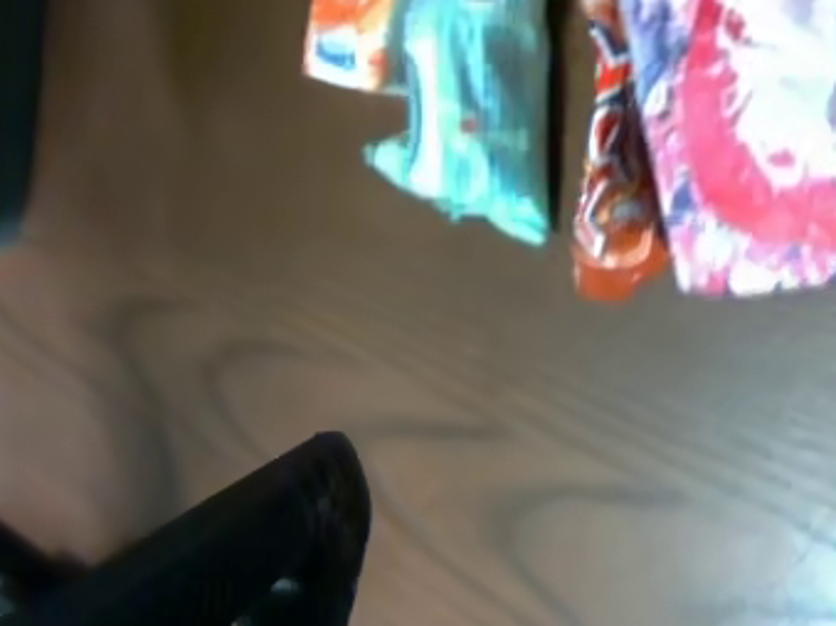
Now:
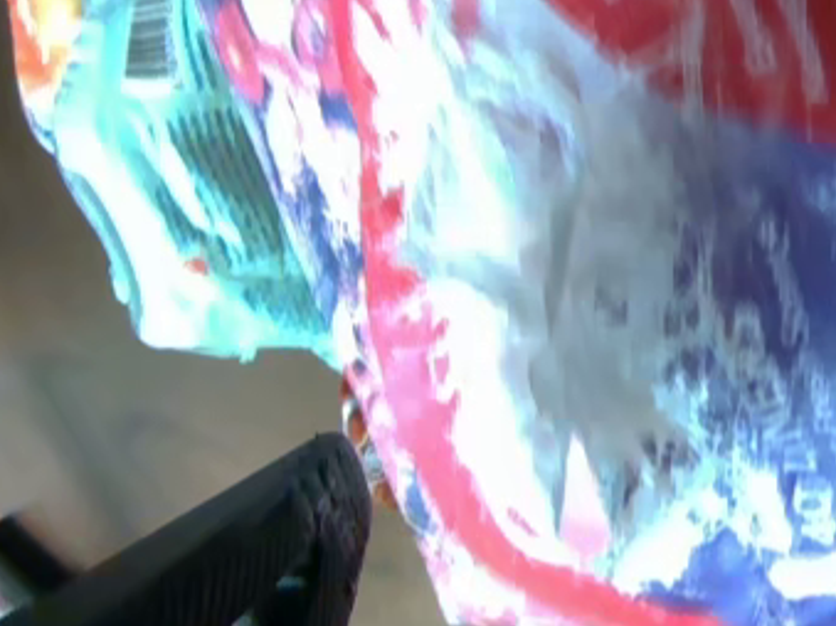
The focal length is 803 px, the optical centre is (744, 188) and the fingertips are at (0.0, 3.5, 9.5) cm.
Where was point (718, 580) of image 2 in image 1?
out of view
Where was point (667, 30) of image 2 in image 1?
out of view
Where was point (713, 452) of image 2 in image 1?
out of view
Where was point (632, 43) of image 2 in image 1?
out of view
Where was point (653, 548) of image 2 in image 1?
out of view
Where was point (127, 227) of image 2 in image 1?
[429, 95]
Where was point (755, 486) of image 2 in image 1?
out of view
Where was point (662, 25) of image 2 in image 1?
out of view
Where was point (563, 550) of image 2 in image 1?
[809, 162]
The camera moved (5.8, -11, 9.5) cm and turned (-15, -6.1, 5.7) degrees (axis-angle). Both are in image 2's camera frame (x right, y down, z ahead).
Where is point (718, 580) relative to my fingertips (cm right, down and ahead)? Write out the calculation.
Match in image 1: out of view, so can't triangulate
Depth by eye ≈ 9.7 cm
Right of the camera = (x - centre x) × depth / focal length = (718 - 744) × 9.7 / 803 = -0.3 cm
Down from the camera = (y - centre y) × depth / focal length = (580 - 188) × 9.7 / 803 = 4.7 cm
From the fingertips = (right, down, depth) - fingertips = (-0.3, 4.7, 9.7) - (0.0, 3.5, 9.5) = (-0.3, 1.2, 0.2) cm
Between the fingers? maybe
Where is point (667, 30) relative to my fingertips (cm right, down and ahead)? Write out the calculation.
Match in image 1: out of view, so can't triangulate
Depth by eye ≈ 7.9 cm
Right of the camera = (x - centre x) × depth / focal length = (667 - 744) × 7.9 / 803 = -0.8 cm
Down from the camera = (y - centre y) × depth / focal length = (30 - 188) × 7.9 / 803 = -1.6 cm
From the fingertips = (right, down, depth) - fingertips = (-0.8, -1.6, 7.9) - (0.0, 3.5, 9.5) = (-0.8, -5.1, -1.6) cm
Between the fingers? no
